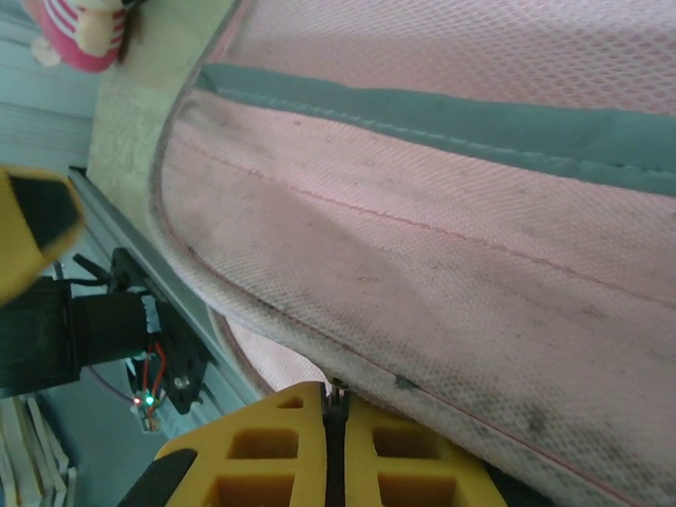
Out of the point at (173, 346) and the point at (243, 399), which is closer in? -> point at (243, 399)
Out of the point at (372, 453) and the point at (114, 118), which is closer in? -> point at (372, 453)
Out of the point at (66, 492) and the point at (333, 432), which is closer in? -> point at (333, 432)
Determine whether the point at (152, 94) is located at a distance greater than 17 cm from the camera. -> yes
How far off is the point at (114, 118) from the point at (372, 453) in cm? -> 51.1
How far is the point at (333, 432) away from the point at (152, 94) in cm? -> 41.7
